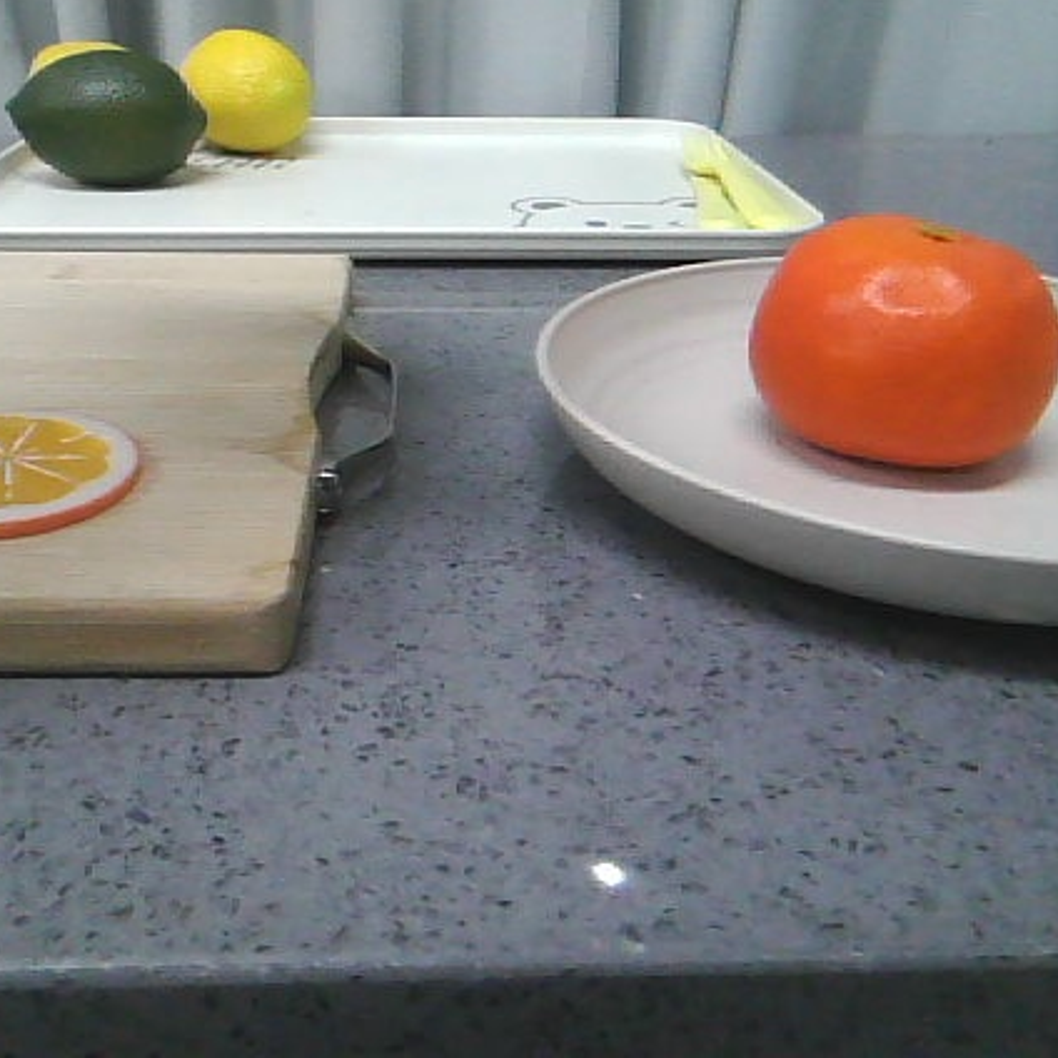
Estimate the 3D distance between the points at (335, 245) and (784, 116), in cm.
40.8
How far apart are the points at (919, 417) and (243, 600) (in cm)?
16.1
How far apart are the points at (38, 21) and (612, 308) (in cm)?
57.5
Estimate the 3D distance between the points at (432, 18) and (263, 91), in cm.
21.3
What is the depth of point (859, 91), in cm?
81.0
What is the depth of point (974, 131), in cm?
79.0
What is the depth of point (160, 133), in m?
0.582
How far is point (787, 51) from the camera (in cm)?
74.8
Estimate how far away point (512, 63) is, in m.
0.754
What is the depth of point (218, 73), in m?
0.651
